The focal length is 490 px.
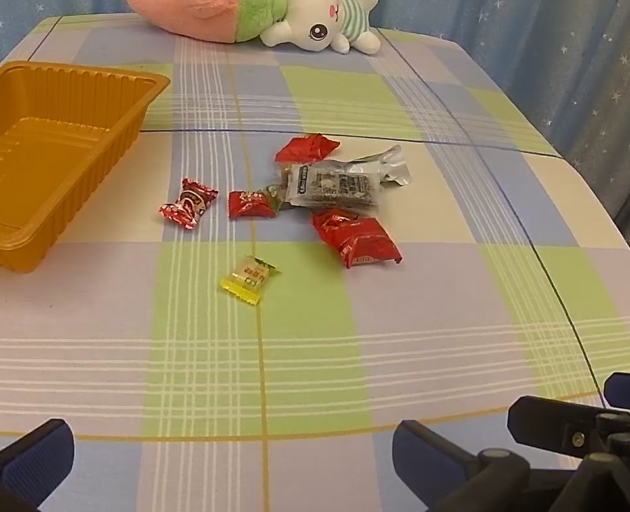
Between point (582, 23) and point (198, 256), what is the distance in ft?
3.384

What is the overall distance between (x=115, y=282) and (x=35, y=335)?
3.01 inches

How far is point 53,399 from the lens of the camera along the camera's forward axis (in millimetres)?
279

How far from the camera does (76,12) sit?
79.2 cm

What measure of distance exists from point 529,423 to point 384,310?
0.710 ft

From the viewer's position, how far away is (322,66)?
2.256ft

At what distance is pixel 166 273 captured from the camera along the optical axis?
37.3 cm

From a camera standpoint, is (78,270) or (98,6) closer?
(78,270)

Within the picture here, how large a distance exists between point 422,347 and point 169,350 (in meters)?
0.190

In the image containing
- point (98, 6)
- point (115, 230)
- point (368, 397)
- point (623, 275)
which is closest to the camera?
point (368, 397)

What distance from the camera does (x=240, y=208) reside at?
42.7cm

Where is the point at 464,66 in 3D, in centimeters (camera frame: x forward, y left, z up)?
(81.1, -27.9, 34.3)

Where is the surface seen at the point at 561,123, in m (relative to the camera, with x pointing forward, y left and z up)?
(1.209, -0.695, 0.377)

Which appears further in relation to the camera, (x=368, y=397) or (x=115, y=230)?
(x=115, y=230)

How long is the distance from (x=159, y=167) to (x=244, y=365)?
0.782 ft

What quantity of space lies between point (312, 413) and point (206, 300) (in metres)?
0.118

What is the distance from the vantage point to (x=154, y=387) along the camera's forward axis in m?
0.302

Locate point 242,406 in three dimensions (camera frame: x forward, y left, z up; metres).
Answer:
(0.306, 0.046, -0.098)

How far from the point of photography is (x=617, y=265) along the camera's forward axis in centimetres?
49.6

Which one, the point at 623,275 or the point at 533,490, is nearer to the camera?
the point at 533,490

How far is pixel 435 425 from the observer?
0.323 m

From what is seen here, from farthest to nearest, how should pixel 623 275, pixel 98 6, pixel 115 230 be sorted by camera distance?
pixel 98 6 → pixel 623 275 → pixel 115 230

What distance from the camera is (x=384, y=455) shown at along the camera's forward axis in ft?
0.986
